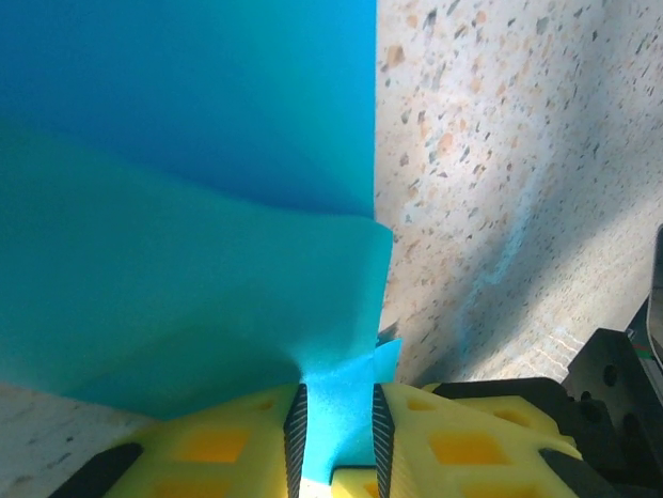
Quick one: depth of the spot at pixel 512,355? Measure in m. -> 0.20 m.
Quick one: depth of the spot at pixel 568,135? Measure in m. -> 0.12 m.
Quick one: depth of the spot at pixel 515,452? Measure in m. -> 0.06 m.
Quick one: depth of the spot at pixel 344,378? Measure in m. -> 0.10 m.
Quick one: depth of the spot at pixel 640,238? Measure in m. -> 0.27 m.
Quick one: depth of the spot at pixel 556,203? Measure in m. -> 0.14 m.
